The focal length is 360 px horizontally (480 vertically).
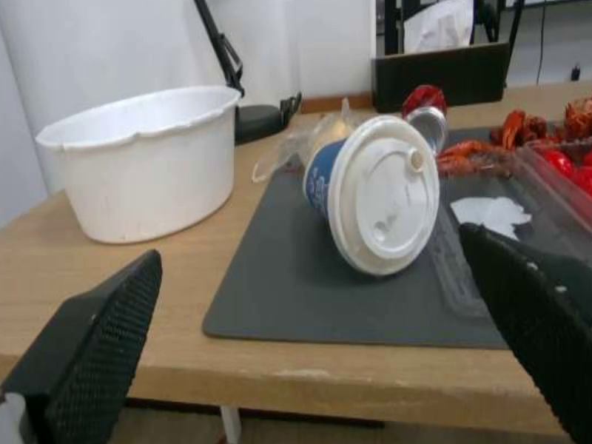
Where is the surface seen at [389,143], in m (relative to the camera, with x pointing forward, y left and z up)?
(0.260, -0.066, 0.042)

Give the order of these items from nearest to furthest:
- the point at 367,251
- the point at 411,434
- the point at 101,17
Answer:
the point at 367,251 < the point at 101,17 < the point at 411,434

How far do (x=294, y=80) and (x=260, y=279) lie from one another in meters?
0.56

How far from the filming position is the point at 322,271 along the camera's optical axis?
301 mm

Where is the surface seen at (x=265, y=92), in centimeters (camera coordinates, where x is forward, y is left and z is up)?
(81.9, 7.1, 22.3)

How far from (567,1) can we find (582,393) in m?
2.85

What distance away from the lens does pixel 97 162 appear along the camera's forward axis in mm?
336

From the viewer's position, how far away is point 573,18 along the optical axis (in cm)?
240.4

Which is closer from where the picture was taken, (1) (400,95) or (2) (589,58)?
(1) (400,95)

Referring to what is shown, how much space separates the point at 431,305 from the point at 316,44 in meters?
0.59

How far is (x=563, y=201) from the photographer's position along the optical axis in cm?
30.0

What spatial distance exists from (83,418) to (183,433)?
123.7cm

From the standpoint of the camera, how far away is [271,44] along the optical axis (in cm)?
78.7

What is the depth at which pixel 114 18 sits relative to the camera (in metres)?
0.82

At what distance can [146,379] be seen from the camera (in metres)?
0.24

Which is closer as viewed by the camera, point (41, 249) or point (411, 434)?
point (41, 249)

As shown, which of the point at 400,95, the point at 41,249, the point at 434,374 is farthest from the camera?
the point at 400,95

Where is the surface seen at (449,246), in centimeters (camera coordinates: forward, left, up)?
(30.0, -12.5, -1.5)

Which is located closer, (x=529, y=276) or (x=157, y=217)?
(x=529, y=276)

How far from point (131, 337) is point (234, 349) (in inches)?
5.99

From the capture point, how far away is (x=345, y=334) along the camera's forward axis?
24.1 centimetres

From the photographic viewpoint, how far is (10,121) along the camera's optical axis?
0.87 m

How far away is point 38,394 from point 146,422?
1.33m
